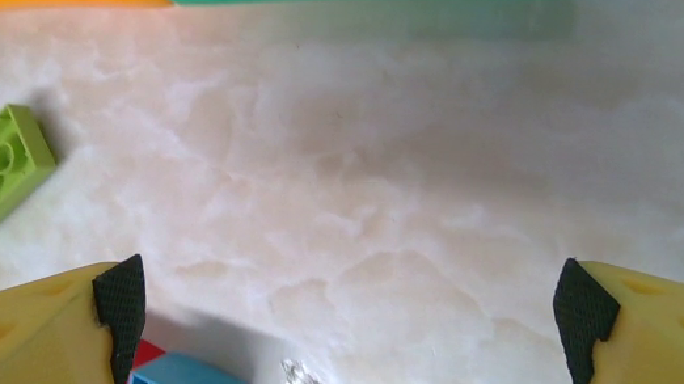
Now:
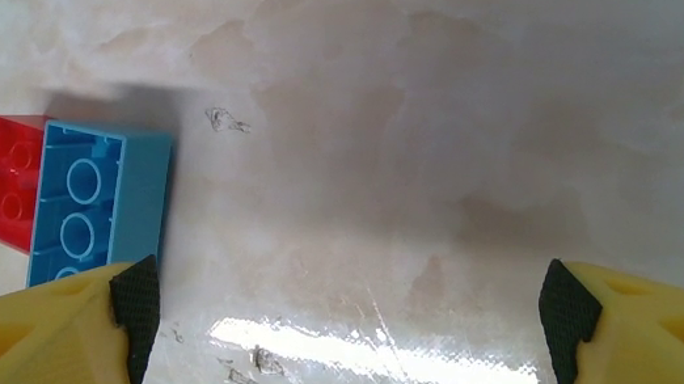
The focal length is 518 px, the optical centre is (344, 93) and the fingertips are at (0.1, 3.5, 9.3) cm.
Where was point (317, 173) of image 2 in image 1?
out of view
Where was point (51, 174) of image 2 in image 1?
out of view
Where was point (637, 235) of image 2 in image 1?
out of view
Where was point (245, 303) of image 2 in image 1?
out of view
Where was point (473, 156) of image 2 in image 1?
out of view
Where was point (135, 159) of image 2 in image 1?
out of view
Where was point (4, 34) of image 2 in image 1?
[81, 231]
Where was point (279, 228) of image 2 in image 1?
out of view
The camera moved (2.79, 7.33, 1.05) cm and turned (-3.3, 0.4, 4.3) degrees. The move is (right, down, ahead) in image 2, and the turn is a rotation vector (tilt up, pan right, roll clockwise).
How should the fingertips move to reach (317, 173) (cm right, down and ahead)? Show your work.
Same point in image 1: out of view, so can't triangulate
Depth by eye ≈ 14.6 cm
Right of the camera = (x − centre x) × depth / focal length = (317 − 344) × 14.6 / 518 = -0.8 cm
Down from the camera = (y − centre y) × depth / focal length = (173 − 93) × 14.6 / 518 = 2.3 cm
Offset = (right, down, depth) − fingertips = (-0.8, 2.3, 14.6) − (0.1, 3.5, 9.3) = (-0.9, -1.2, 5.3) cm
If I closed now, would that point be between the fingertips? no
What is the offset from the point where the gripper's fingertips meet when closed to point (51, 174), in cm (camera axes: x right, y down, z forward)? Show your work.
Same point in image 1: out of view, so can't triangulate
Depth by eye ≈ 15.4 cm
Right of the camera = (x − centre x) × depth / focal length = (51 − 344) × 15.4 / 518 = -8.7 cm
Down from the camera = (y − centre y) × depth / focal length = (174 − 93) × 15.4 / 518 = 2.4 cm
Offset = (right, down, depth) − fingertips = (-8.7, 2.4, 15.4) − (0.1, 3.5, 9.3) = (-8.8, -1.1, 6.1) cm
If I closed now, would that point be between the fingertips? no
